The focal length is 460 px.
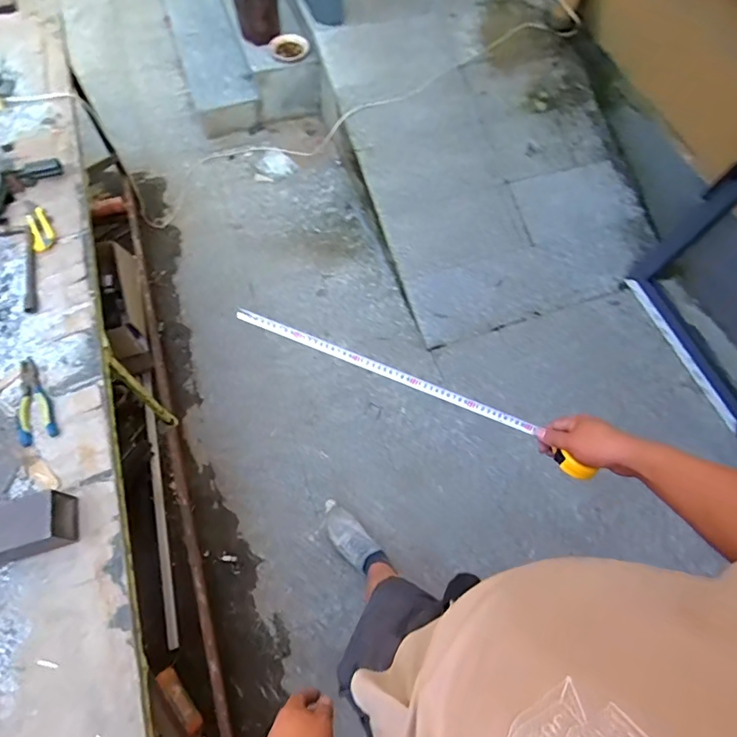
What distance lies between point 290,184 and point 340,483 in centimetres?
142.4

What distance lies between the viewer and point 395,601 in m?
0.824

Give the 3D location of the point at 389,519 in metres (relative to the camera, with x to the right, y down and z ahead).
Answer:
(0.067, 0.491, 1.489)

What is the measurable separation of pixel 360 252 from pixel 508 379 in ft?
2.701

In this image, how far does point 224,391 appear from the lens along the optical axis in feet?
5.399

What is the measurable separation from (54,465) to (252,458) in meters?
0.735

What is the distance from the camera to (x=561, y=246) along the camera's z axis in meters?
2.035

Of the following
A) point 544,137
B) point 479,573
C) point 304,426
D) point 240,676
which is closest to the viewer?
point 240,676

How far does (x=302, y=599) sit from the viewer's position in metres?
1.383

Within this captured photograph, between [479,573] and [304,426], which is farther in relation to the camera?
[304,426]

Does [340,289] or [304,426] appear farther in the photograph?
[340,289]

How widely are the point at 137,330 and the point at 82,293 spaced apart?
1.825ft

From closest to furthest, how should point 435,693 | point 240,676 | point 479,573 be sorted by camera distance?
point 435,693, point 240,676, point 479,573

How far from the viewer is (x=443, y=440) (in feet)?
5.271

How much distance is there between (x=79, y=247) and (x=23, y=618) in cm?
76.4

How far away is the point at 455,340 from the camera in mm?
1776

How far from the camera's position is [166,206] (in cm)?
206.6

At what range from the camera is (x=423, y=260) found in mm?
1882

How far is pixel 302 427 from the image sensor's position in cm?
159.8

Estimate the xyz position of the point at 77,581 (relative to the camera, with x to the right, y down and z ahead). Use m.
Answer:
(-0.485, 0.355, 0.763)

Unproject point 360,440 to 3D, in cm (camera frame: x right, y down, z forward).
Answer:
(-2.9, 25.3, 160.1)

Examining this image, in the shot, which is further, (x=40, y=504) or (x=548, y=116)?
(x=548, y=116)

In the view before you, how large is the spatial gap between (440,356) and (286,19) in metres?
1.949
